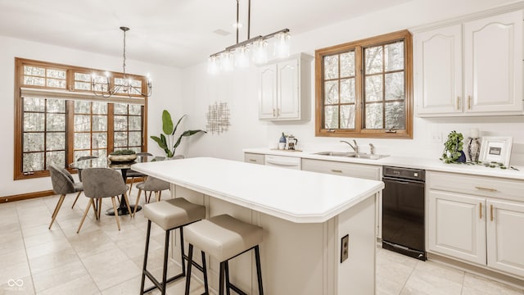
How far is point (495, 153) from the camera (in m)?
2.504
